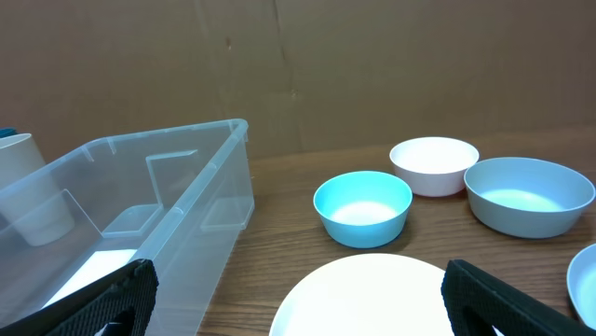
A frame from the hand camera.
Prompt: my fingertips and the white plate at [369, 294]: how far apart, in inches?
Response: About 8.8 inches.

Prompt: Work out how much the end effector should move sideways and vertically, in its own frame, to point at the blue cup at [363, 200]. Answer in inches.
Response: 3.7 inches to the right / 5.9 inches down.

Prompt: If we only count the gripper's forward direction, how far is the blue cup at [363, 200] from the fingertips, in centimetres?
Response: About 29.8 centimetres.

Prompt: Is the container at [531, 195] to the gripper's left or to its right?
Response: Right.

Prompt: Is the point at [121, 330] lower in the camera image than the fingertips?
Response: Yes.

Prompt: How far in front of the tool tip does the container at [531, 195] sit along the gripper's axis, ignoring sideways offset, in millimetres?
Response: About 266 millimetres.

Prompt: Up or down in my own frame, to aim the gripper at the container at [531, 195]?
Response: Down.

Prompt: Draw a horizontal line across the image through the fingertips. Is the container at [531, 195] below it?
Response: No.

